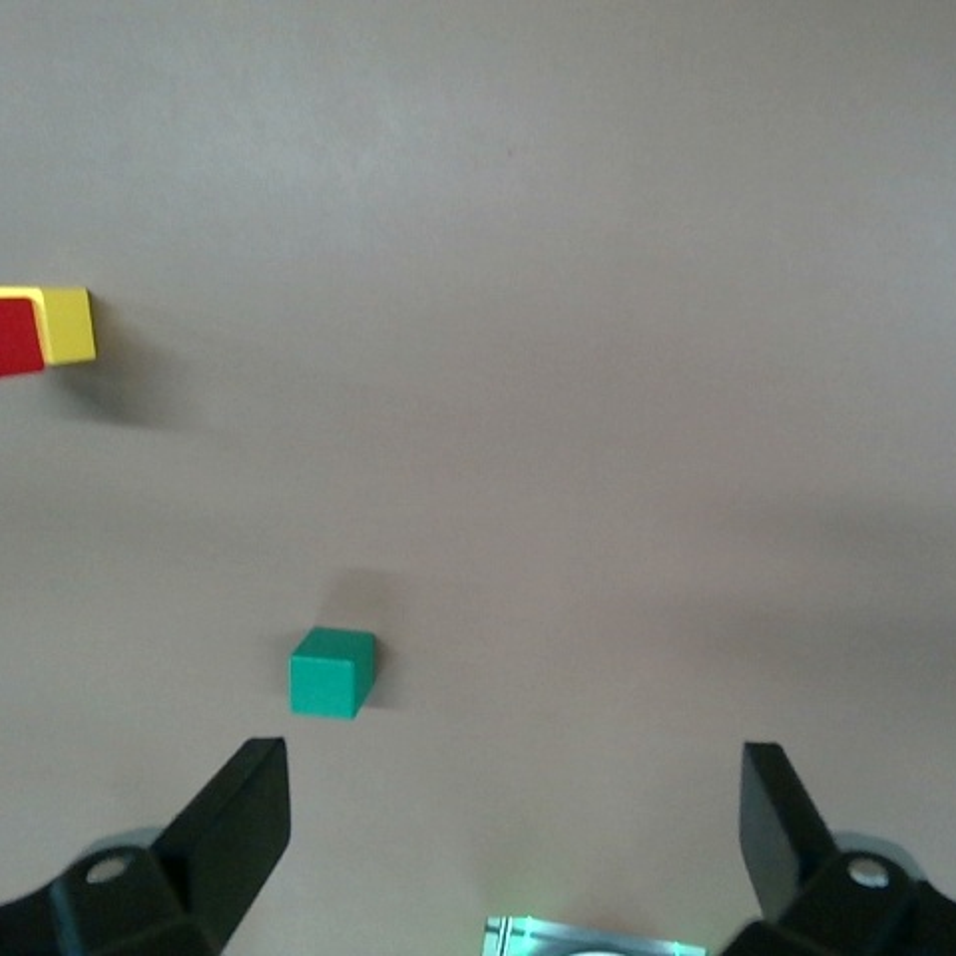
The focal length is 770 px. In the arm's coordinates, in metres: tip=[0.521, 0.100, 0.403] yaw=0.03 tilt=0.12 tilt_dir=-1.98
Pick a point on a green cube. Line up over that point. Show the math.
Green cube: pixel (333, 662)
Spot straight below the gripper: (581, 439)
Error right in the image ≈ -0.183 m
Error up in the image ≈ -0.158 m
Image right, in the arm's axes = (cos(yaw), sin(yaw)) = (cos(0.03), sin(0.03)) = (1.000, 0.030)
Image up, in the arm's axes = (-sin(yaw), cos(yaw)) = (-0.030, 1.000)
Move = error right × image right + error up × image up = -0.183 × (1.000, 0.030) + (-0.158) × (-0.030, 1.000) = (-0.178, -0.163) m
Target = tip + move = (0.521, 0.100) + (-0.178, -0.163) = (0.343, -0.063) m
Distance to move = √((-0.178)² + (-0.163)²) = 0.241 m
Already lined up (within 0.02 m)? 0.241 ≥ 0.02, so no
